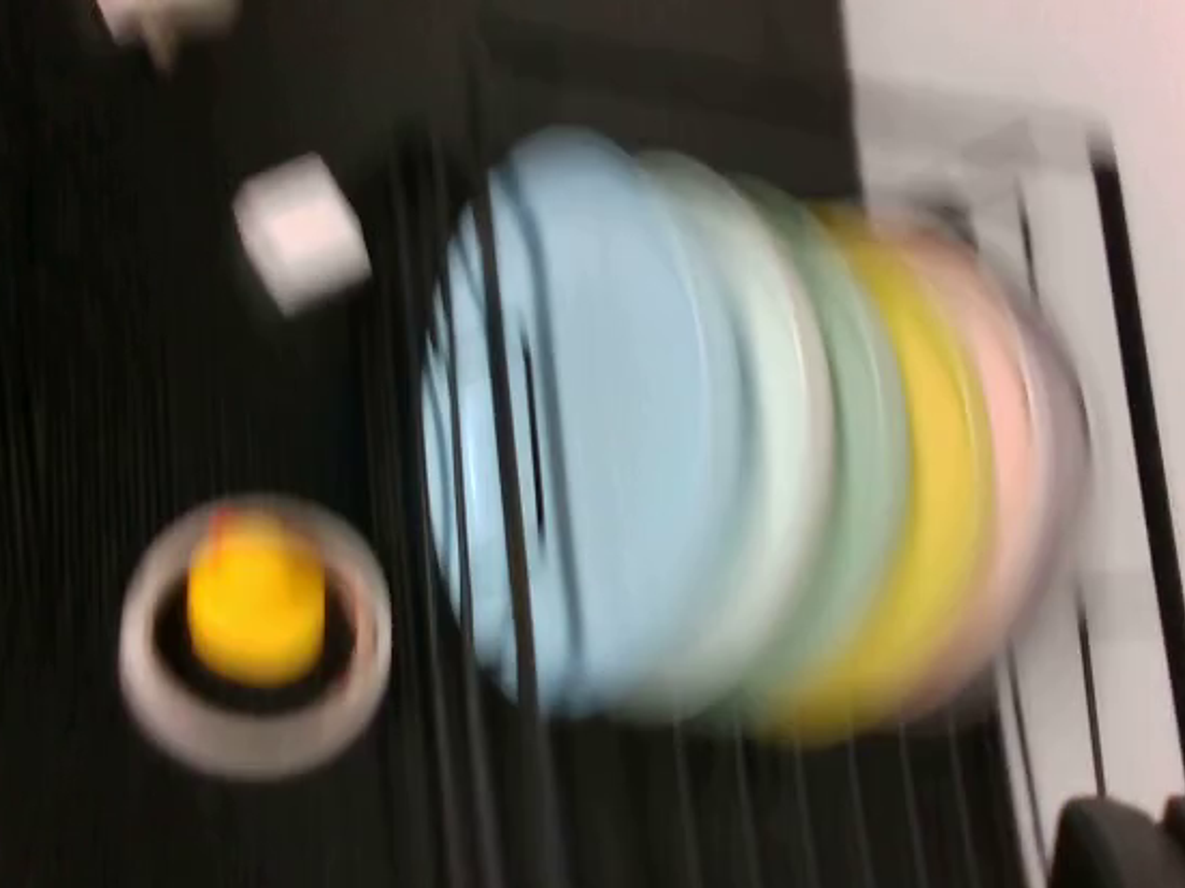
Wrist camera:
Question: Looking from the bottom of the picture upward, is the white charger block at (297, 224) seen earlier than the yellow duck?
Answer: no

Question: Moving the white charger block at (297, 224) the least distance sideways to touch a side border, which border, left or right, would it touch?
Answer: left

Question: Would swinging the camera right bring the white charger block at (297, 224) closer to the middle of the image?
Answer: no

